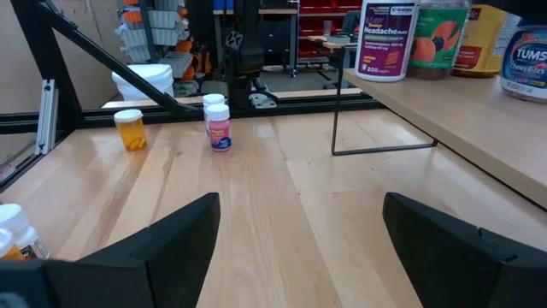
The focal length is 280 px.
> In standard image pixel coordinates, would the check x(the blue-capped bottle near column 523, row 78) > x(the pink medicine bottle near column 217, row 111) pass?
Yes.
> If the photo were rotated 90 degrees counterclockwise, would the blue-capped bottle near column 523, row 78 appear below or above the pink medicine bottle near column 217, row 111?
Above.
